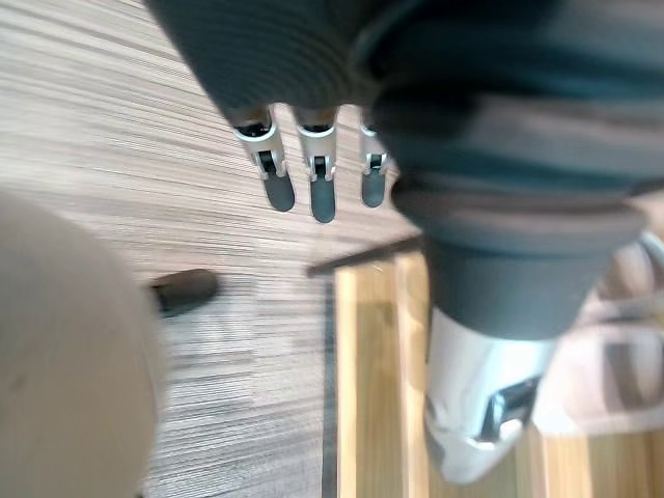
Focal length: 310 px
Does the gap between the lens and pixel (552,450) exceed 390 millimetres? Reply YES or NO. NO.
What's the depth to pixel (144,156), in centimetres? Approx. 50.2 centimetres.
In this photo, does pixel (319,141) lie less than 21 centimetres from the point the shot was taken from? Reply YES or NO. YES.
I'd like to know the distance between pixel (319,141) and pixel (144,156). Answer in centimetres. Approx. 49.9 centimetres.
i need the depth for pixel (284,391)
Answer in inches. Approx. 22.3 inches.
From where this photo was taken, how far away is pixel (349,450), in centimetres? Approx. 51.6 centimetres.
